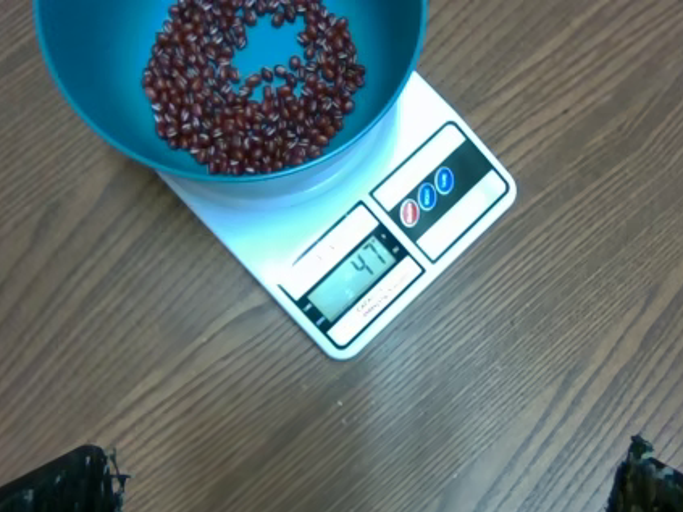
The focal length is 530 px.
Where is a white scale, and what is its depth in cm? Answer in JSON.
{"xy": [347, 231], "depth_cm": 29.9}
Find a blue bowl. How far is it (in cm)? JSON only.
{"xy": [97, 33], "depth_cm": 25.1}
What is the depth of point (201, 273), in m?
0.311
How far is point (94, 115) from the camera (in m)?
0.221
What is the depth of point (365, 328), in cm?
29.9
